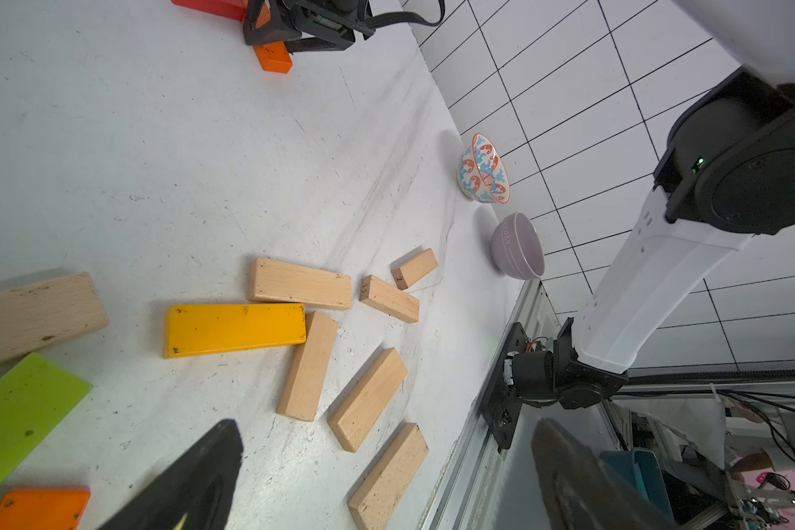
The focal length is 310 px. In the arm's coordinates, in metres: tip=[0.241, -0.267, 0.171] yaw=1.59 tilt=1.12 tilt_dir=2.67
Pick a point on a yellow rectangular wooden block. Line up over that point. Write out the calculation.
Yellow rectangular wooden block: pixel (202, 329)
Spot straight below the gripper: (212, 425)
Gap right in the image ≈ -0.022 m
Gap up in the image ≈ 0.051 m
Image right, in the arm's axes = (cos(yaw), sin(yaw)) = (cos(1.59), sin(1.59)) = (-0.019, 1.000)
Image up, in the arm's axes = (-sin(yaw), cos(yaw)) = (-1.000, -0.019)
Move = gap right × image right + gap up × image up = -0.022 × (-0.019, 1.000) + 0.051 × (-1.000, -0.019) = (-0.051, -0.023) m
Target = tip + move = (0.241, -0.267) + (-0.051, -0.023) = (0.190, -0.290) m
Length of the move = √((-0.051)² + (-0.023)²) = 0.056 m
Lined up already (within 0.02 m)? 0.056 ≥ 0.02, so no
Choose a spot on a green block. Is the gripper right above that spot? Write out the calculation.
Green block: pixel (21, 404)
Spot straight below the gripper: (212, 425)
Gap right in the image ≈ -0.086 m
Gap up in the image ≈ 0.011 m
Image right, in the arm's axes = (cos(yaw), sin(yaw)) = (cos(1.59), sin(1.59)) = (-0.019, 1.000)
Image up, in the arm's axes = (-sin(yaw), cos(yaw)) = (-1.000, -0.019)
Move = gap right × image right + gap up × image up = -0.086 × (-0.019, 1.000) + 0.011 × (-1.000, -0.019) = (-0.009, -0.086) m
Target = tip + move = (0.241, -0.267) + (-0.009, -0.086) = (0.232, -0.353) m
Length of the move = √((-0.009)² + (-0.086)²) = 0.086 m
Lined up (within 0.02 m)? 0.086 ≥ 0.02, so no
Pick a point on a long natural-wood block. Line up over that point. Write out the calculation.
Long natural-wood block: pixel (353, 419)
Spot straight below the gripper: (212, 425)
Gap right in the image ≈ 0.104 m
Gap up in the image ≈ 0.003 m
Image right, in the arm's axes = (cos(yaw), sin(yaw)) = (cos(1.59), sin(1.59)) = (-0.019, 1.000)
Image up, in the arm's axes = (-sin(yaw), cos(yaw)) = (-1.000, -0.019)
Move = gap right × image right + gap up × image up = 0.104 × (-0.019, 1.000) + 0.003 × (-1.000, -0.019) = (-0.005, 0.104) m
Target = tip + move = (0.241, -0.267) + (-0.005, 0.104) = (0.236, -0.163) m
Length of the move = √((-0.005)² + 0.104²) = 0.104 m
Lined up already (within 0.02 m)? 0.104 ≥ 0.02, so no
